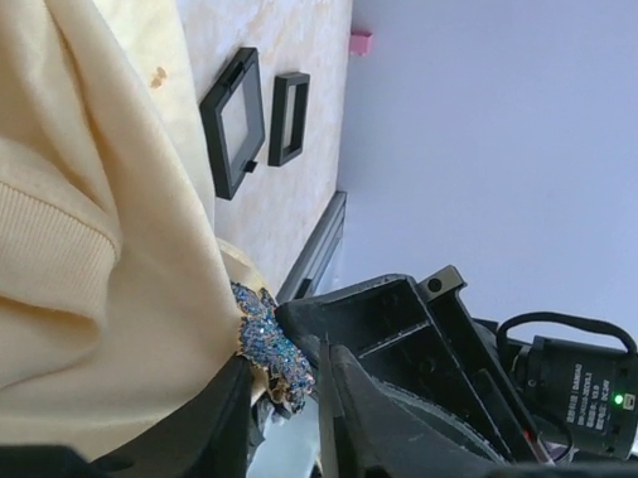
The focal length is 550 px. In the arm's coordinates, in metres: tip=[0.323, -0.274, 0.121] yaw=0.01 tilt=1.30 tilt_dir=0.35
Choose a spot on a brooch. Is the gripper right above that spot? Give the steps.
Brooch: at (267, 349)
Spot straight below the gripper: (150, 331)
Error right in the picture: about 0.005 m
Error up in the picture: about -0.003 m
Picture right, in the arm's axes = (cos(yaw), sin(yaw)) = (cos(0.01), sin(0.01)) = (1.000, 0.010)
Picture up, in the arm's axes = (-sin(yaw), cos(yaw)) = (-0.010, 1.000)
Move = error right * picture right + error up * picture up = 0.005 * (1.000, 0.010) + (-0.003) * (-0.010, 1.000) = (0.005, -0.003) m
Goal = tip + move = (0.323, -0.274) + (0.005, -0.003) = (0.328, -0.277) m
Distance to move = sqrt(0.005^2 + (-0.003)^2) = 0.006 m
Lined up (within 0.02 m)? 0.006 < 0.02, so yes
